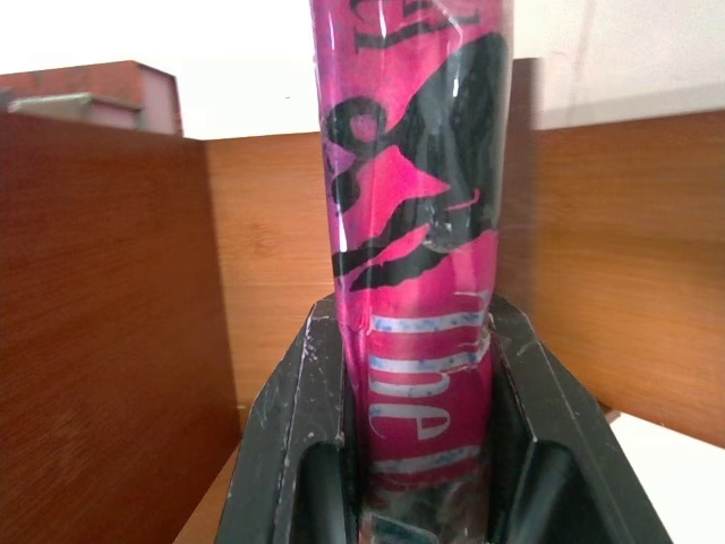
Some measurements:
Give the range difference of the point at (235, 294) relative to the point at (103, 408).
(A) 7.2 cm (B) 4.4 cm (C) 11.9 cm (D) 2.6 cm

(C) 11.9 cm

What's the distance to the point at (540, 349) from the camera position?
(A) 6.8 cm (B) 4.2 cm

(A) 6.8 cm

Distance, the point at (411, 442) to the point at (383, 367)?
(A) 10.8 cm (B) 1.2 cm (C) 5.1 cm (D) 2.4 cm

(B) 1.2 cm

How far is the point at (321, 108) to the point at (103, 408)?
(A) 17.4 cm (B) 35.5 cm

(A) 17.4 cm

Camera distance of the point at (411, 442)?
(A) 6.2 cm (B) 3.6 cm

(A) 6.2 cm

